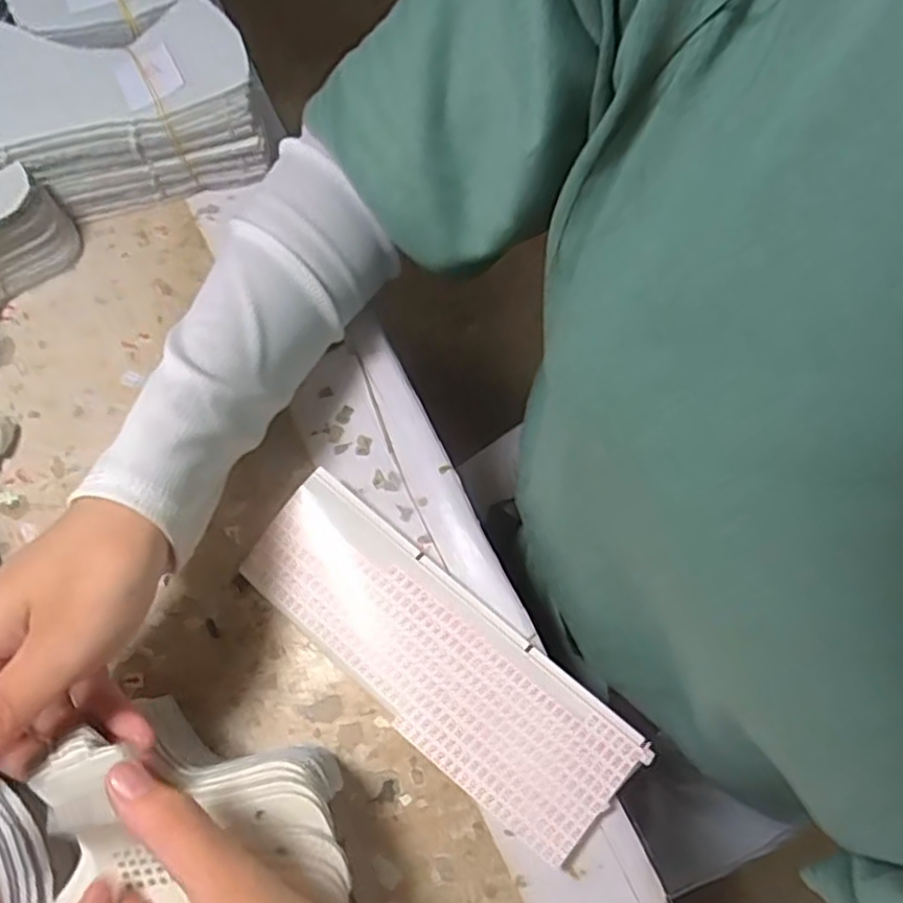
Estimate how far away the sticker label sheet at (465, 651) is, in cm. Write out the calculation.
Edges: (269, 523), (608, 809)
Physical size ≈ 21.0 cm
Apparent size = √((608 − 269)² + (809 − 523)²) = 444 px
Focal length ≈ 720 px
Distance from the camera = focal length × physical size / apparent size = 720 × 21.0 / 444 = 34.1 cm
